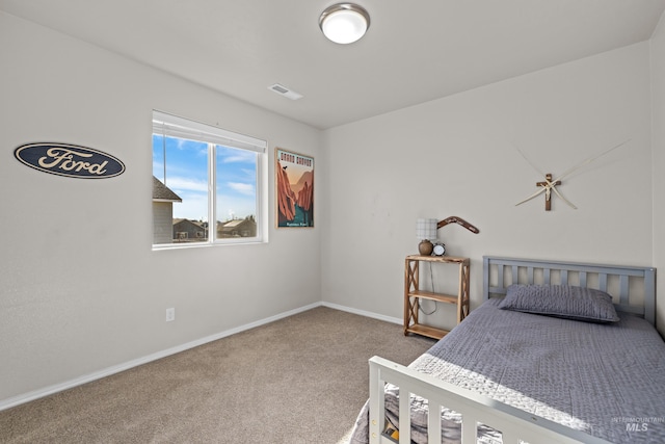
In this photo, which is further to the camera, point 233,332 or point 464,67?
point 233,332

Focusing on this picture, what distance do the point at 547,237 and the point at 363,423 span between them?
91.9 inches

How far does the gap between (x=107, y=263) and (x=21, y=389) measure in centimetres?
91

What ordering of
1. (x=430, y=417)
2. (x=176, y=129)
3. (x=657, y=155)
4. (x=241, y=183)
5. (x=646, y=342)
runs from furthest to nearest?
(x=241, y=183)
(x=176, y=129)
(x=657, y=155)
(x=646, y=342)
(x=430, y=417)

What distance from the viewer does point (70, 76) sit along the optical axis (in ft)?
7.11

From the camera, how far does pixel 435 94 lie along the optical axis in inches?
122

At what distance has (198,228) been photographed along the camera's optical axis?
3.04 metres

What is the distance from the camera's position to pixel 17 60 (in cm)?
196

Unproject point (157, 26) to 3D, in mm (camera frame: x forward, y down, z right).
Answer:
(2031, -1344, -1204)

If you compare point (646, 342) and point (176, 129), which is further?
point (176, 129)

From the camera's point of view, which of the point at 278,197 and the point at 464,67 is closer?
the point at 464,67

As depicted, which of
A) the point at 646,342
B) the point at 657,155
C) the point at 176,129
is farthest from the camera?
the point at 176,129

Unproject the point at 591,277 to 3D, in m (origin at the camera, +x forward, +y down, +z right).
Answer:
(2.40, 0.45, 2.11)

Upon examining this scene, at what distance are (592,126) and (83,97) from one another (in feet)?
13.1

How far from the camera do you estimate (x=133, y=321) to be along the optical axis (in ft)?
8.10

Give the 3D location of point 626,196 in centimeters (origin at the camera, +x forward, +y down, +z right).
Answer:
(227, -20, 226)

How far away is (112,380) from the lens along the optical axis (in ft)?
7.36

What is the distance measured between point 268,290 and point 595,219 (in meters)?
3.24

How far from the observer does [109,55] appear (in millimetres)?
2342

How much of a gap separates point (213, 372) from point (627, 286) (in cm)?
326

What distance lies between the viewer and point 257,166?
358 cm

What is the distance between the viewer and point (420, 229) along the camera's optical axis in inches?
122

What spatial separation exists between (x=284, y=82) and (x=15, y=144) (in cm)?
203
